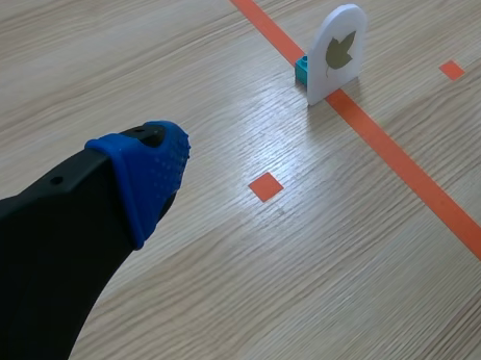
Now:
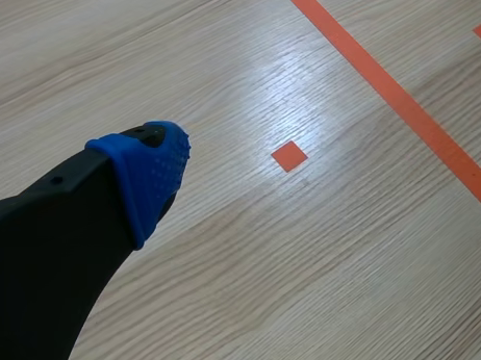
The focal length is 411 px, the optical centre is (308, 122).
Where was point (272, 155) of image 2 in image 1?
[249, 186]
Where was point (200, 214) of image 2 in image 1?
[178, 244]
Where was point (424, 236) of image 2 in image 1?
[395, 262]
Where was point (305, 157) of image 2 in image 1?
[281, 188]
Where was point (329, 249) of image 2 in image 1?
[304, 276]
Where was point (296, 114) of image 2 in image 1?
[272, 147]
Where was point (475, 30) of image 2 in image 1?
[441, 68]
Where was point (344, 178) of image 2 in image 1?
[318, 207]
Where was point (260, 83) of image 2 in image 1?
[239, 118]
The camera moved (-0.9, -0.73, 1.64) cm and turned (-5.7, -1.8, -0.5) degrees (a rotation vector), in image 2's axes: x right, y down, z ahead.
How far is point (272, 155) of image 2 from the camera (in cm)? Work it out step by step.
Match in image 1: (249, 186)
Lens distortion: small
Without the rotation = (249, 186) rotated by (5.7, 1.8, 0.5) degrees = (262, 144)
Parallax in y = 144 - 155 = -11 px
Pixels from centre = 144 - 122 = 22 px
Depth = (focal length * move down - pixels from centre * move ahead) / parallax = (411 * (-0.73) - 22 * 1.64) / (-11) = (-300.03 - 36.08) / (-11) = -336.11 / (-11) = 30.6 cm
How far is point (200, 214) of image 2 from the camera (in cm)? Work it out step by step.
Match in image 1: (178, 244)
Lens distortion: small
Without the rotation = (178, 244) rotated by (5.7, 1.8, 0.5) degrees = (194, 199)
Parallax in y = 199 - 214 = -15 px
Pixels from centre = 199 - 122 = 77 px
Depth = (focal length * move down - pixels from centre * move ahead) / parallax = (411 * (-0.73) - 77 * 1.64) / (-15) = (-300.03 - 126.28) / (-15) = -426.31 / (-15) = 28.4 cm
